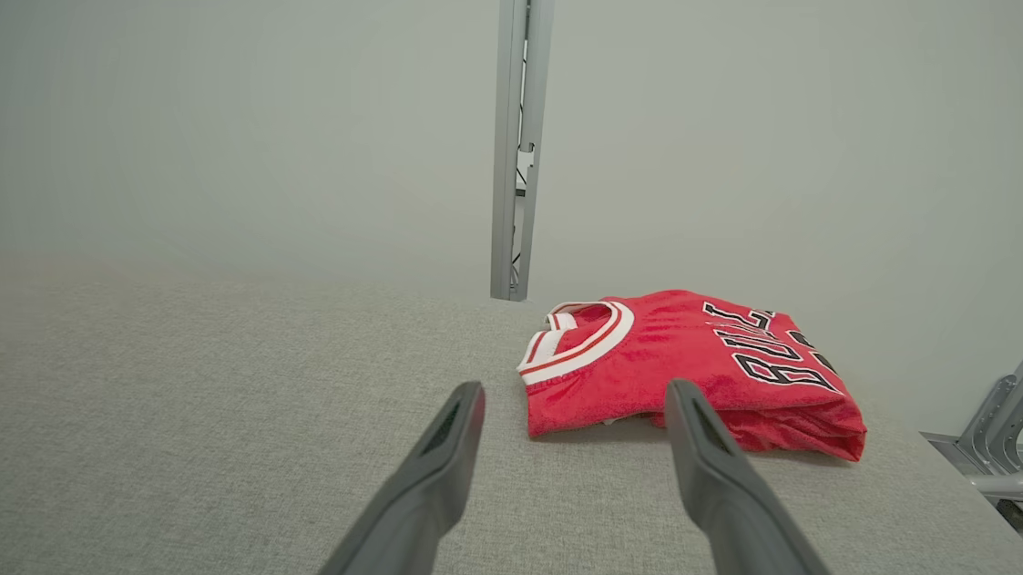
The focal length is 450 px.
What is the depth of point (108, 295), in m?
0.392
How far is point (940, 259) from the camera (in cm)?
77.2
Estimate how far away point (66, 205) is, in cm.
75.1
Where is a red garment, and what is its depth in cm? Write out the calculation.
Location: (623, 343)
Endpoints: (524, 357), (841, 381)
Apparent size = sqrt((841 - 524)^2 + (381 - 357)^2) = 318 px
Real size ≈ 22.4 cm
Depth = focal length * real size / apparent size = 450 * 22.4 / 318 = 31.7 cm
